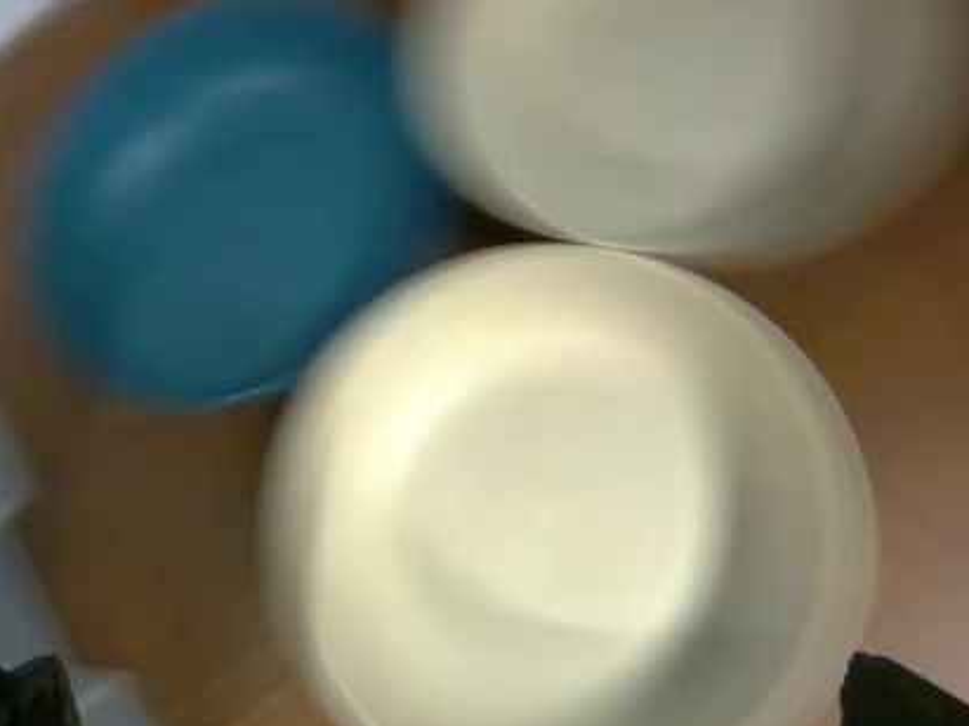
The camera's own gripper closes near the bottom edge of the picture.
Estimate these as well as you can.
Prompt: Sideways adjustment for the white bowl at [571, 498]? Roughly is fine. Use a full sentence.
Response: The lateral offset of the white bowl at [571, 498] from the gripper fingertips is 5 cm to the right.

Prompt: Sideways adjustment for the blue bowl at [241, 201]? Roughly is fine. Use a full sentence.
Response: The lateral offset of the blue bowl at [241, 201] from the gripper fingertips is 10 cm to the left.

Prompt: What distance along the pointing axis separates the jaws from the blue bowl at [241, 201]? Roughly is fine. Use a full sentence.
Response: To be level with the blue bowl at [241, 201], the gripper must still advance 33 cm.

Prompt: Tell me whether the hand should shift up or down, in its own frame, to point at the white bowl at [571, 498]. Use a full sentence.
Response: In the gripper's frame, the vertical direction toward the white bowl at [571, 498] is down.

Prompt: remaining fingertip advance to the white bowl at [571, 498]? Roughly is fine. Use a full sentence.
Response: The gripper's remaining advance to be level with the white bowl at [571, 498] is 20 cm.

